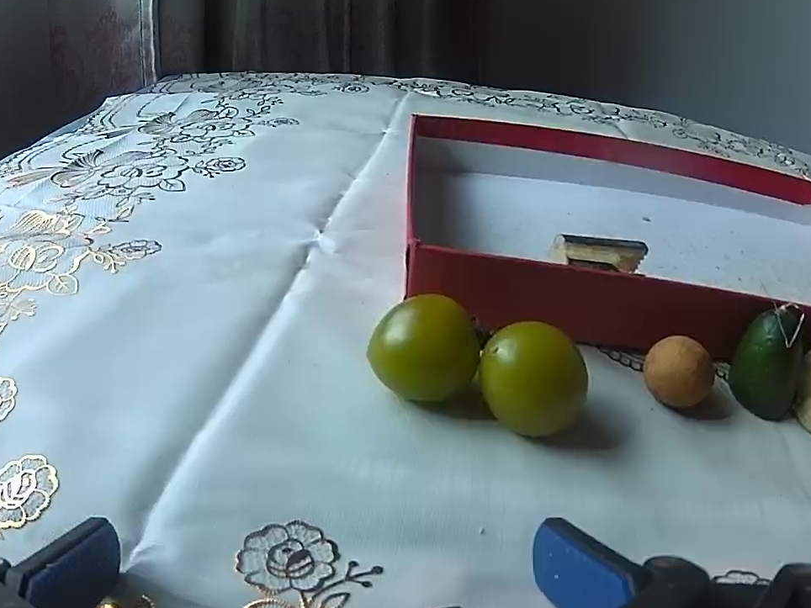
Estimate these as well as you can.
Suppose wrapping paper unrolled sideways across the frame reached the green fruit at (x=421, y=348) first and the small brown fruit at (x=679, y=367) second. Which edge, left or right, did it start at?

Left

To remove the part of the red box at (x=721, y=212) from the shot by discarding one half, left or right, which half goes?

Right

